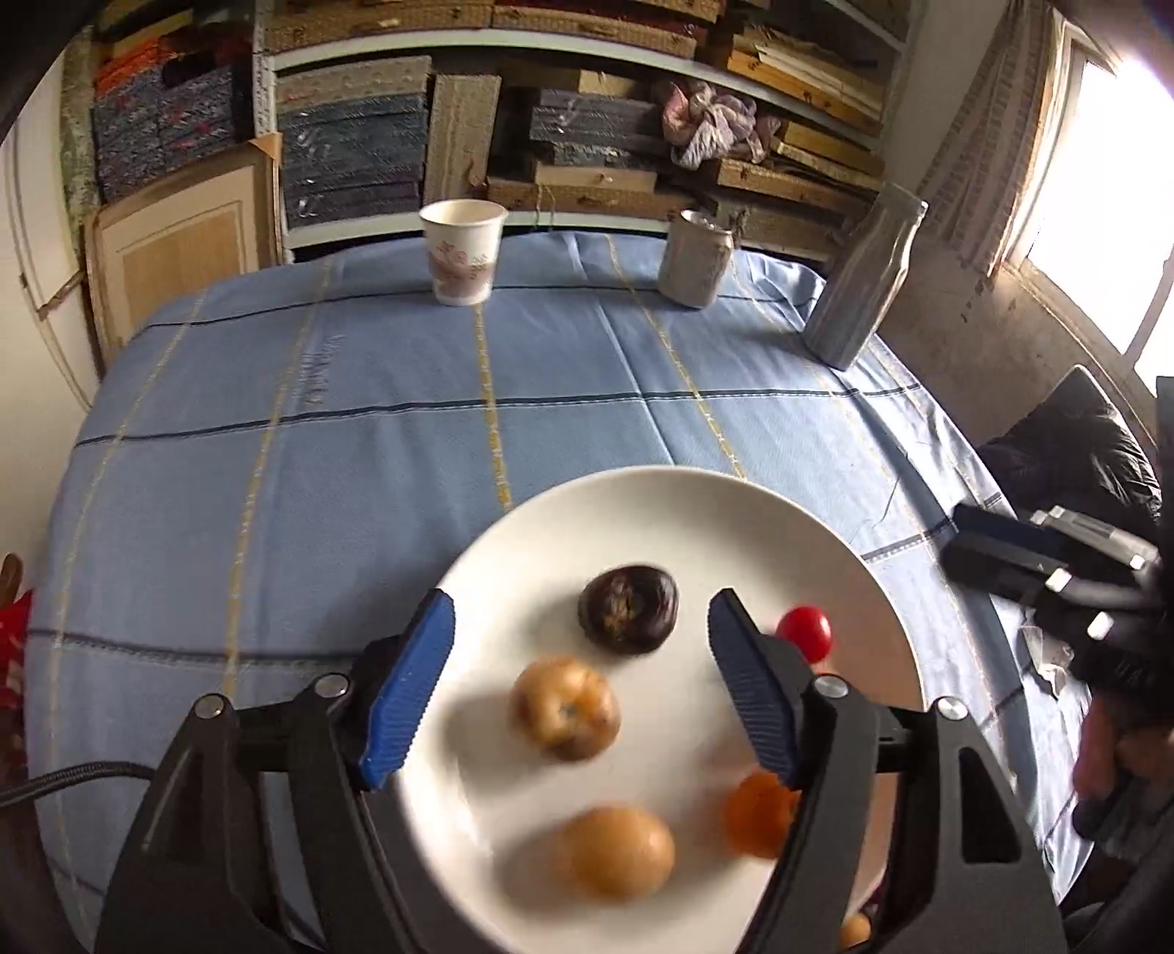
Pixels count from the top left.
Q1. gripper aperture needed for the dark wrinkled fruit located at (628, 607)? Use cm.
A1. About 4.5 cm.

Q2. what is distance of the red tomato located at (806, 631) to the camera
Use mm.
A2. 197 mm from the camera.

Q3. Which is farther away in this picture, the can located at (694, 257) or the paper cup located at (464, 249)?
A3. I'd go with the can.

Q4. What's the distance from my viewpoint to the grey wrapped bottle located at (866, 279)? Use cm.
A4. That's 34.6 cm.

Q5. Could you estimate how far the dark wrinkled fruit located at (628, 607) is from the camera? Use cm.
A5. About 19.3 cm.

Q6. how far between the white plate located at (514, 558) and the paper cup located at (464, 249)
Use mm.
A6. Just about 267 mm.

